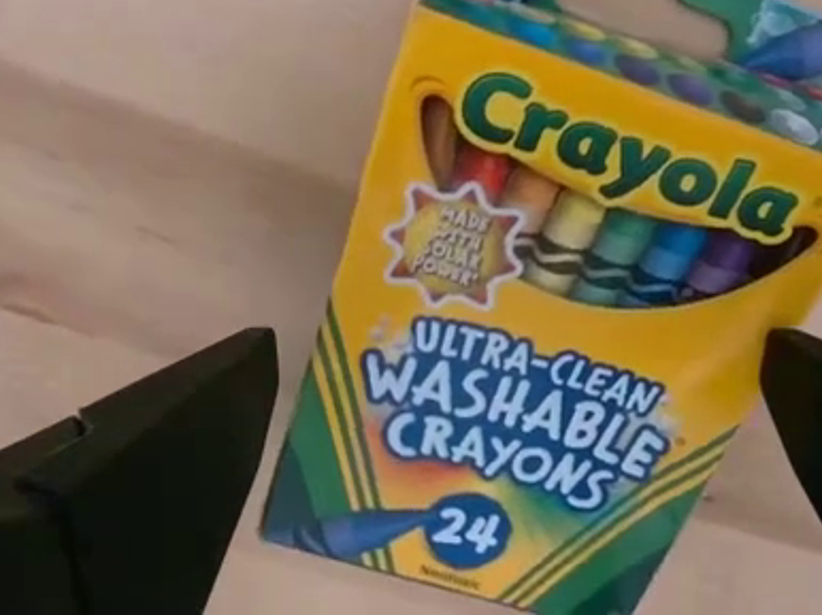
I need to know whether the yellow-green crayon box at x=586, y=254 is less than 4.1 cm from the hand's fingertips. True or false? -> true
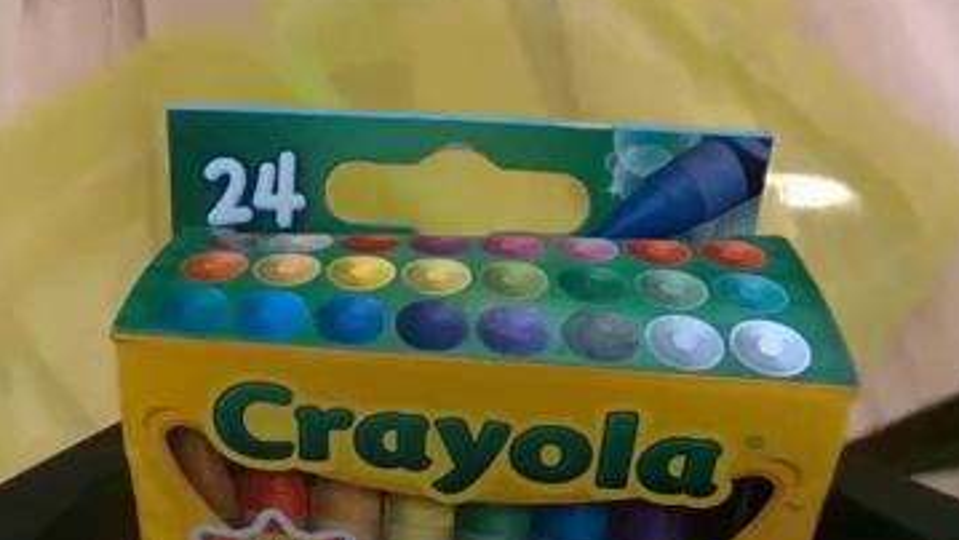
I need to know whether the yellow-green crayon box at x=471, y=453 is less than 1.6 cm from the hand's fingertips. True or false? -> false
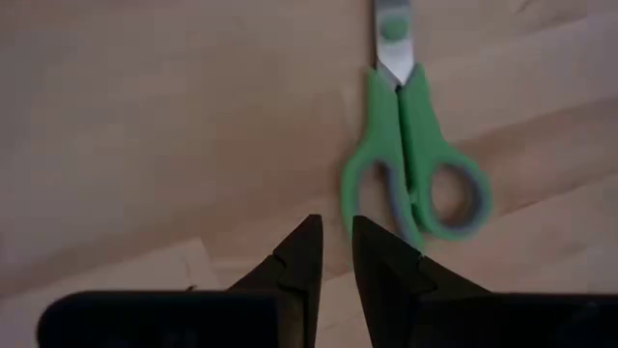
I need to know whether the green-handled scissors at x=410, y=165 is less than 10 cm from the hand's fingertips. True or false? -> true
